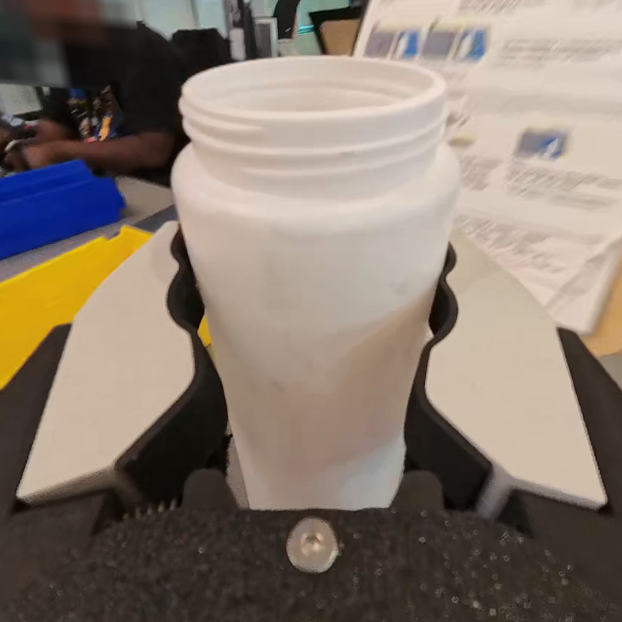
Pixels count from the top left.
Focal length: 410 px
distance camera to the spot at (x=588, y=219): 30.0 cm
the spot at (x=409, y=292) distance from the spot at (x=196, y=462): 5.6 cm
depth reading for the spot at (x=8, y=170): 103.6 cm
lens-to-spot at (x=196, y=462) distance: 7.6 cm
the spot at (x=409, y=292) depth estimate: 9.4 cm
